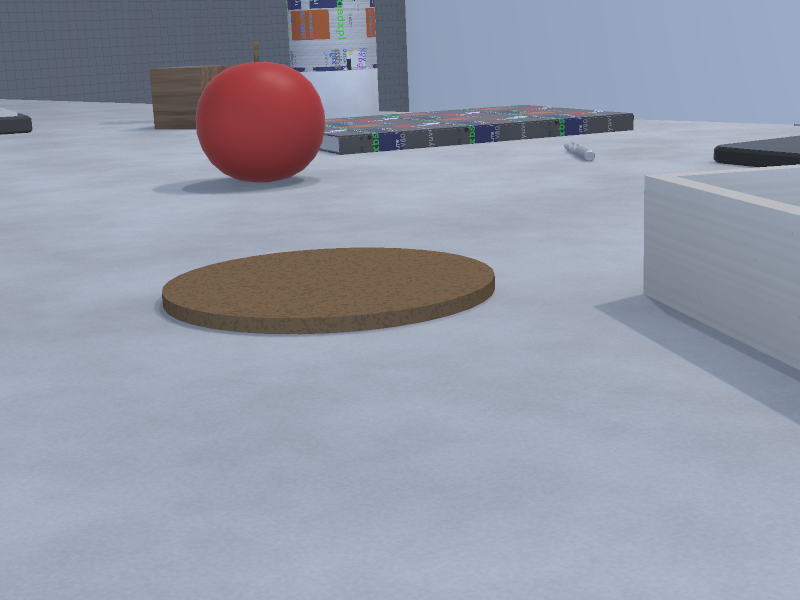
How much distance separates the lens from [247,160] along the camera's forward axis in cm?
54.9

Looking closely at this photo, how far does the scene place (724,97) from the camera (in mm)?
4390

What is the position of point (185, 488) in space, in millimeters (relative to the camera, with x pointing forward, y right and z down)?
(186, -34, 30)

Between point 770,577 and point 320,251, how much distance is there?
232mm

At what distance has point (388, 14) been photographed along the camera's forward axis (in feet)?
17.583

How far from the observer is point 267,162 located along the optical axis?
55.0 centimetres

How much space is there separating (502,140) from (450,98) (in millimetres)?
4687

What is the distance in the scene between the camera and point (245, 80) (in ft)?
1.788

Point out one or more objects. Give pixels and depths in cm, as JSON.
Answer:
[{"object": "coaster", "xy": [328, 290], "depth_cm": 30.7}]

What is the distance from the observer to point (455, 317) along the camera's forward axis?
289 mm

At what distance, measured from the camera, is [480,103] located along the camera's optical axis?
5225 millimetres

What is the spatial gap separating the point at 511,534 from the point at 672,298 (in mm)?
140

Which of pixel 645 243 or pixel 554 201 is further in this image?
pixel 554 201

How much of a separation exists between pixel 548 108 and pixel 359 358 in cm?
62.2

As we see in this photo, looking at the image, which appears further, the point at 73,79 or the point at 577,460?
the point at 73,79

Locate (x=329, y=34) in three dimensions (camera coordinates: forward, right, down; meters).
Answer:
(0.977, -0.059, -0.224)

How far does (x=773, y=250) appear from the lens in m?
0.240

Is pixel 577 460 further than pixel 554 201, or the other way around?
pixel 554 201
